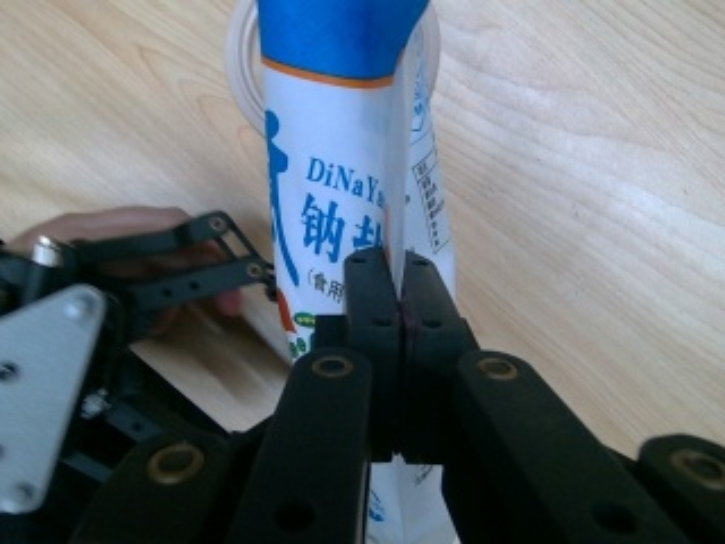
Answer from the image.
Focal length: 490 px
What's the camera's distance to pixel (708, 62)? 26.0 cm.
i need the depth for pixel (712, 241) 26.2 cm.
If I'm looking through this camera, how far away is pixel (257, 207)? 27.5 cm.
